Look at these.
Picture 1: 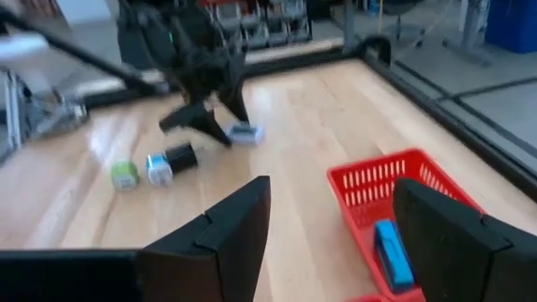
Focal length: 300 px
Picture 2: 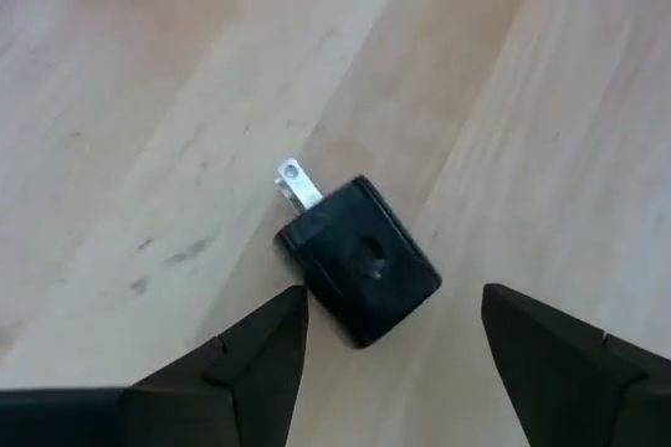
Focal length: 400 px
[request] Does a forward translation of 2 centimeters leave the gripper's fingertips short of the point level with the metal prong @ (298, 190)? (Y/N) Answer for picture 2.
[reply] Y
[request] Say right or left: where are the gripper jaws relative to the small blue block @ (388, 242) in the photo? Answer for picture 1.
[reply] left
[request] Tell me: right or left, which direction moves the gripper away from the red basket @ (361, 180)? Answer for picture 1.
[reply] left
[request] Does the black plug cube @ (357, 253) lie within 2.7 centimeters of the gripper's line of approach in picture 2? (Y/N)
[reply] Y
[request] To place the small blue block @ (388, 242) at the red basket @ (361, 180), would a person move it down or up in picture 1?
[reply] up
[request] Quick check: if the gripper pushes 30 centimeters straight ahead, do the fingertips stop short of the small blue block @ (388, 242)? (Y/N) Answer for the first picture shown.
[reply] N
